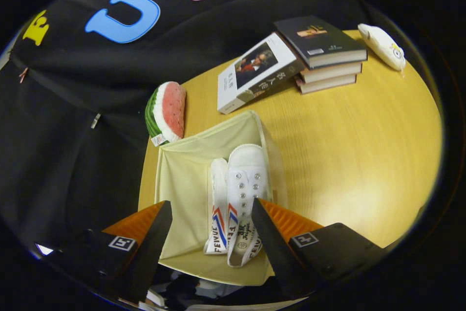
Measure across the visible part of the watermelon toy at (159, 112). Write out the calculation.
True size ≈ 15.1 cm
Edges: (144, 112), (185, 114)
Size in pixels = √((185 - 144)² + (114 - 112)²) = 41 px
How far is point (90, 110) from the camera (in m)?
0.87
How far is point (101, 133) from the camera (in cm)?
91.9
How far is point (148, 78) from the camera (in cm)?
75.2
